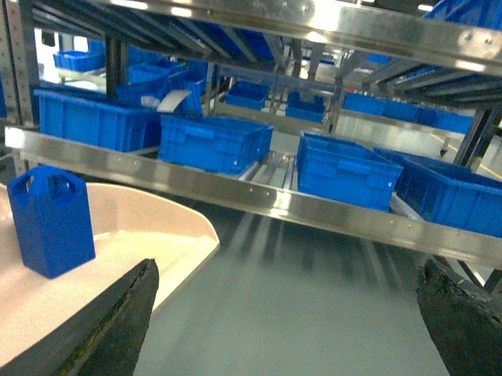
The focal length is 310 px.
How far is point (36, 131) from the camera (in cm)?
122.0
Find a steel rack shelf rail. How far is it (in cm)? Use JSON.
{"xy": [259, 200], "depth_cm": 103.2}
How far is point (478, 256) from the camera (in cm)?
101.2
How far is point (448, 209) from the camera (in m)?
1.046
